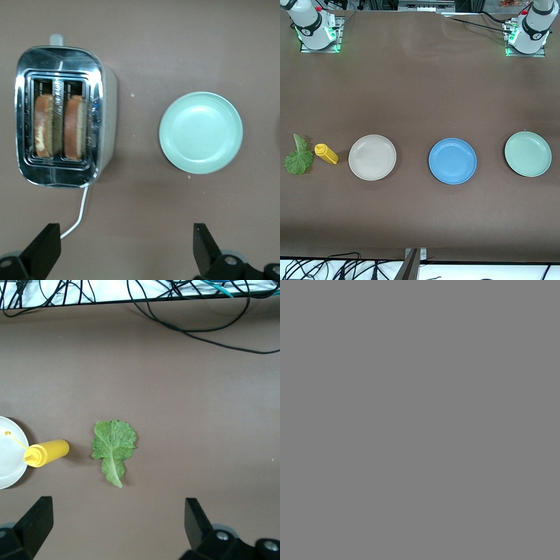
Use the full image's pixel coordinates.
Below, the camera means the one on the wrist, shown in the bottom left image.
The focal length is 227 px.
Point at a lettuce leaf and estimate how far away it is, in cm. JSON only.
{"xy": [114, 449], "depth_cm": 57.4}
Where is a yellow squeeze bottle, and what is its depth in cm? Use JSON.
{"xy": [46, 452], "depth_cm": 47.2}
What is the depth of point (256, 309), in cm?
56.9
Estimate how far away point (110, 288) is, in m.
0.595
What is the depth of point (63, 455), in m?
0.569
